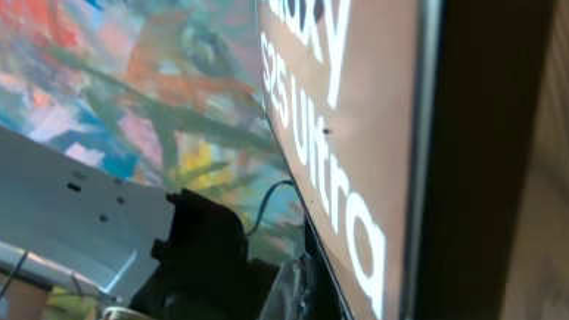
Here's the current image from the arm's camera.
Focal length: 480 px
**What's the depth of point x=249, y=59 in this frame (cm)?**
92.8 centimetres

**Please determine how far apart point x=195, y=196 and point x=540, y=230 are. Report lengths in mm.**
234 millimetres

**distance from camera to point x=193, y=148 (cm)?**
116.0 centimetres

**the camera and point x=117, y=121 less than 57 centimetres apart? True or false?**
false

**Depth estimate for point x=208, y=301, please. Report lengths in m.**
0.346 metres

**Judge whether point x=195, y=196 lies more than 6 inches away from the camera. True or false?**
true

